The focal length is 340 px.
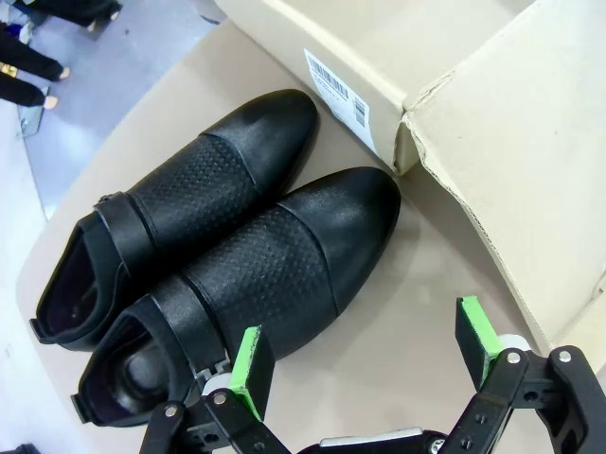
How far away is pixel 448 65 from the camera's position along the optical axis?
237mm

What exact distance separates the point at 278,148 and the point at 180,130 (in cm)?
12.2

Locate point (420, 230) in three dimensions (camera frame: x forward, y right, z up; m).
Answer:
(0.237, 0.084, 0.001)

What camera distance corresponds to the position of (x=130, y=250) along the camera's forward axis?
0.624 ft

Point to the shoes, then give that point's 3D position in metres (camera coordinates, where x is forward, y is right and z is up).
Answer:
(218, 254), at (0.204, -0.052, -0.014)

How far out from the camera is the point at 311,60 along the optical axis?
0.167 meters

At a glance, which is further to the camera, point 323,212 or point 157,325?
point 323,212

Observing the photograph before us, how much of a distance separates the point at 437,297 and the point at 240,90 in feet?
0.772

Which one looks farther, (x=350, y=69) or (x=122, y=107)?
(x=122, y=107)

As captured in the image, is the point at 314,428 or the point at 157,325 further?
the point at 314,428

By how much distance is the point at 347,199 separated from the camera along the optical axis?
21.6cm

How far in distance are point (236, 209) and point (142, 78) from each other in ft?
5.461

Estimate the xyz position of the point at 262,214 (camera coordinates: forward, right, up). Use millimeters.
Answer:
(224, -27, 12)

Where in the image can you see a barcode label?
(341,98)

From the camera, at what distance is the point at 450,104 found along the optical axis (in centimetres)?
12.2

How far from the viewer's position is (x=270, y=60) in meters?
0.275

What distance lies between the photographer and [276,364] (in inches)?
10.10

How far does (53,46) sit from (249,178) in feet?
9.133

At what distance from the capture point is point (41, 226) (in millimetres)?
1596
